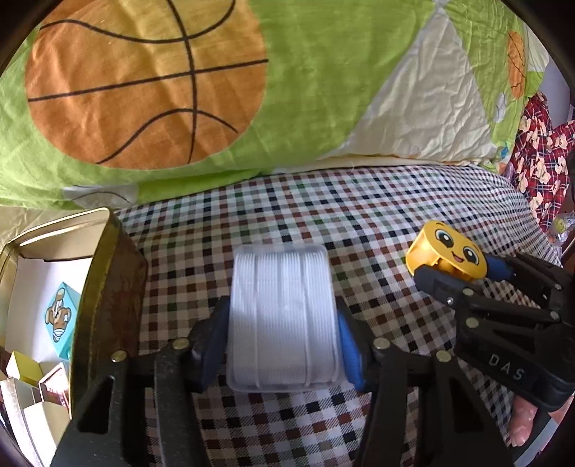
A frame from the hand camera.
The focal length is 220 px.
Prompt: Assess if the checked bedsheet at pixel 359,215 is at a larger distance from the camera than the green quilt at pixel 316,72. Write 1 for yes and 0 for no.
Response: 1

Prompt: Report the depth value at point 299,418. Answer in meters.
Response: 0.085 meters

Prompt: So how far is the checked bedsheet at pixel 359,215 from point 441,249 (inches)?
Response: 2.9 inches

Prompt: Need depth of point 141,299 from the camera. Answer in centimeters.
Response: 11.9 centimeters

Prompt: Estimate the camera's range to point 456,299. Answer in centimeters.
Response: 9.2 centimeters

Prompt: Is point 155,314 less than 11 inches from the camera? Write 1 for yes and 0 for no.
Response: 1

